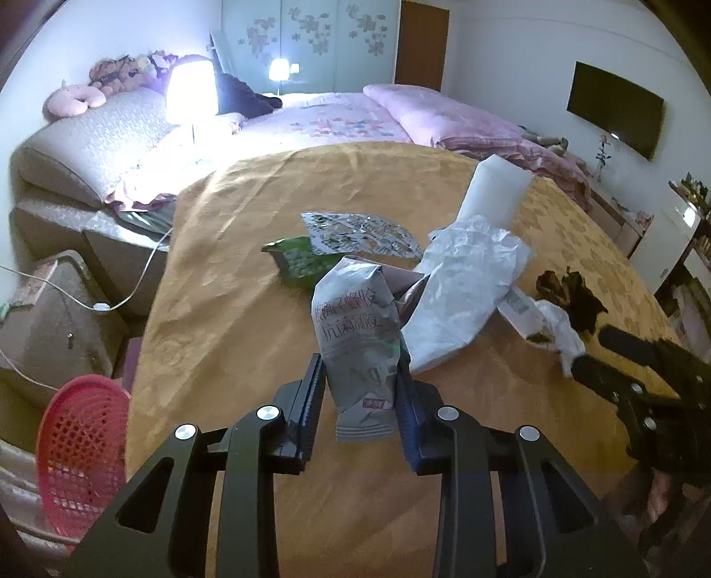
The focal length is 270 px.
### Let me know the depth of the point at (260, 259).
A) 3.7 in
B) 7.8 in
B)

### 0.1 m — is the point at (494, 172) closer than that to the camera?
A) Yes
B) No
B)

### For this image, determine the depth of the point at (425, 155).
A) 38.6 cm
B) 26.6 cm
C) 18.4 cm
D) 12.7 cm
A)

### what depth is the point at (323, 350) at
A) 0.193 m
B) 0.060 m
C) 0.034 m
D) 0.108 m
D)

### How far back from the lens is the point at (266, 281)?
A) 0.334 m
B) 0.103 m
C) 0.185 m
C)

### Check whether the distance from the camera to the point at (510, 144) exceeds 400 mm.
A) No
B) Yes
B)

